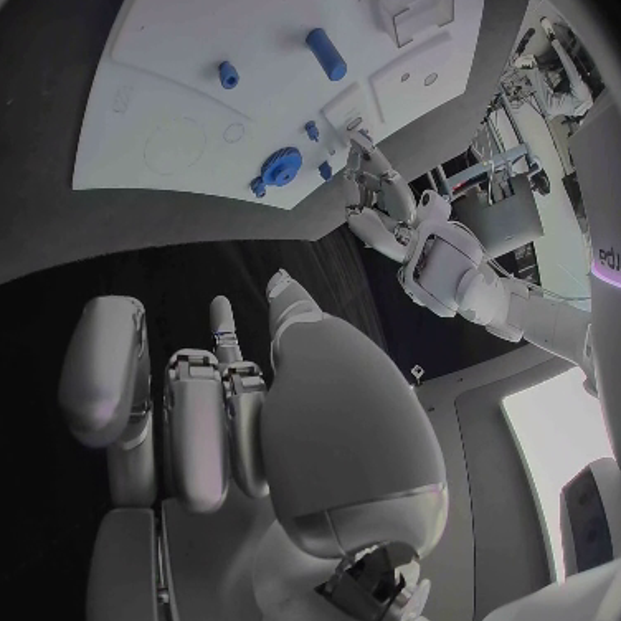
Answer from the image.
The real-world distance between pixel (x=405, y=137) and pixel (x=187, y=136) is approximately 0.406 meters.
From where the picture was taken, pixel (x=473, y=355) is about 2.387 meters away.
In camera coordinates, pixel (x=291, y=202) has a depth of 0.434 meters.
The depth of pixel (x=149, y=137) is 0.138 meters.
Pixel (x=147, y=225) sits 0.239 meters from the camera.
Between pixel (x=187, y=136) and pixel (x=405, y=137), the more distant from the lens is pixel (x=405, y=137).
